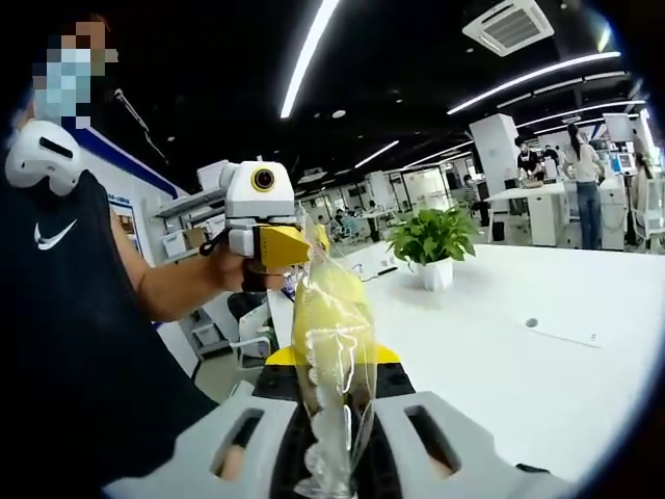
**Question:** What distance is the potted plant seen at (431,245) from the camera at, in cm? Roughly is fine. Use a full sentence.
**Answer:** The camera is separated from the potted plant seen at (431,245) by 69 centimetres.

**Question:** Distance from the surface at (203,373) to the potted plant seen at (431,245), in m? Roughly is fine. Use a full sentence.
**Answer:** Going straight from the potted plant seen at (431,245) to the surface at (203,373) covers 2.58 metres.

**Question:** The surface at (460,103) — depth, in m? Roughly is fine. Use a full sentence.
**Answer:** Along the camera's viewing axis, the surface at (460,103) is 2.94 metres out.

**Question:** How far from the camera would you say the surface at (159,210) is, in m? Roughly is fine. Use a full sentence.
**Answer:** The camera is separated from the surface at (159,210) by 1.87 metres.

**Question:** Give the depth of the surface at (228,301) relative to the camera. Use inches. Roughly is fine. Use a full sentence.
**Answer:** The surface at (228,301) has a depth from the camera of 58 inches.

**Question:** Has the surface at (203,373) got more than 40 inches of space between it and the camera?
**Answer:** yes

